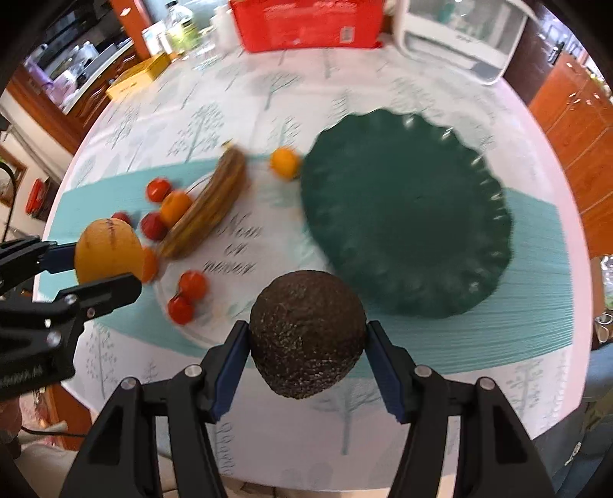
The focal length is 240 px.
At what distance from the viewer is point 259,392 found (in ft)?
0.62

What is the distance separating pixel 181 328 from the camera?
20.9 centimetres

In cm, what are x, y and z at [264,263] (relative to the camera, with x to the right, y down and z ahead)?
(-4.0, 0.0, 22.1)

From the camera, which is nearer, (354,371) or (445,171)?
(354,371)

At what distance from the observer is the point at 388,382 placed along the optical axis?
3.09 inches

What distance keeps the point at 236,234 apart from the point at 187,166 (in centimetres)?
13.3

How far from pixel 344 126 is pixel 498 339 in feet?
0.97

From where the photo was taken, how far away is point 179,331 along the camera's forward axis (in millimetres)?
208

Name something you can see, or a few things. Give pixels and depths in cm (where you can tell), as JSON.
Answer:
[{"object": "dark green scalloped plate", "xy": [405, 214], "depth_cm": 21.6}, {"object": "yellow box", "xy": [134, 77]}, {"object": "red box", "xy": [306, 23]}, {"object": "white appliance", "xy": [455, 34]}, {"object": "brown banana", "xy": [210, 207], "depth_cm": 20.6}, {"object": "dark brown avocado", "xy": [308, 333], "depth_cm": 9.4}]

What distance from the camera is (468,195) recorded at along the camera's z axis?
0.21m

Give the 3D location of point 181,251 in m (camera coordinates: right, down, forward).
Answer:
(-0.124, -0.012, 0.208)

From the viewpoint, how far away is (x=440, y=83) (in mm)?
288

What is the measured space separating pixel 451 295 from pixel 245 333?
17.5cm

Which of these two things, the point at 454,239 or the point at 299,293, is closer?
the point at 299,293

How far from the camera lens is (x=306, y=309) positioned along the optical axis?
0.10m

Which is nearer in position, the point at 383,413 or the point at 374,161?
the point at 383,413

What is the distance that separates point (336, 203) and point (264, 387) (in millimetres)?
185

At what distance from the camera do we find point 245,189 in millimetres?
243
